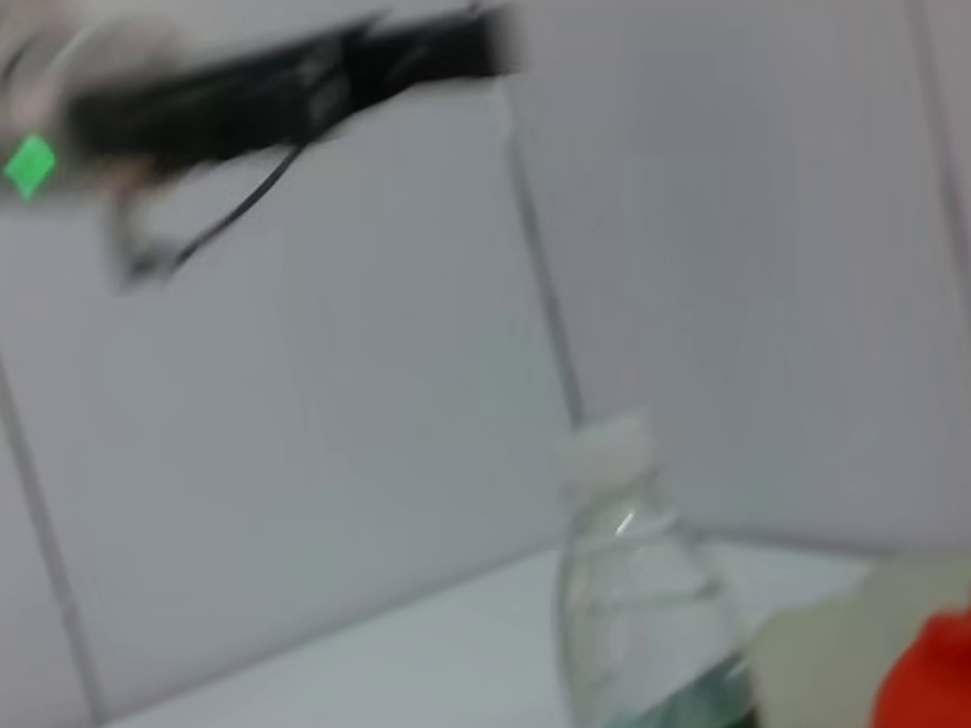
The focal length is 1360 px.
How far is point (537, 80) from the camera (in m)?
0.984
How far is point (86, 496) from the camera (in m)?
0.909
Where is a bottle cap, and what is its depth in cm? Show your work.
Position in the image: (609, 456)
Edge pixels: (567, 468), (653, 441)
Size in pixels = √((653 - 567)² + (468 - 441)²) = 90 px
Physical size ≈ 2.8 cm
Distance = focal length × physical size / size in pixels = 1360 × 2.8 / 90 = 42.3 cm
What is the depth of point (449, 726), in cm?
73.0
